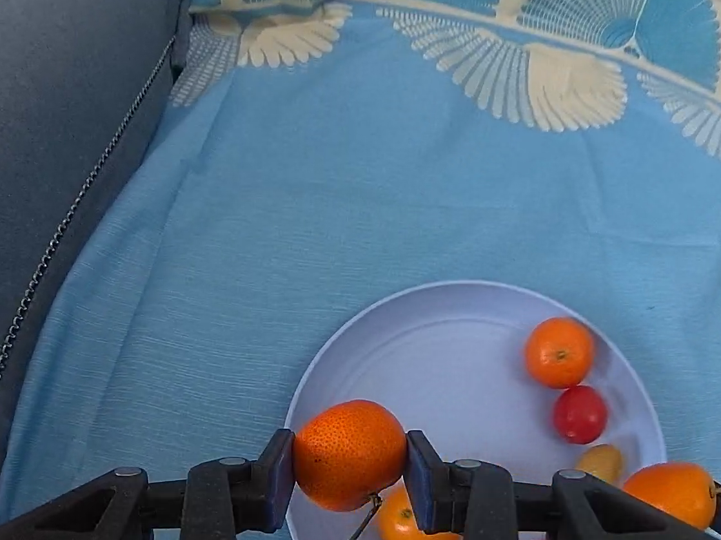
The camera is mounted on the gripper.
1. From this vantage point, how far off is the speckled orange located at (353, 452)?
I'd say 12.6 cm.
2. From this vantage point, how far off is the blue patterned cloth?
I'd say 32.0 cm.
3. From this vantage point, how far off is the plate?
I'd say 24.4 cm.
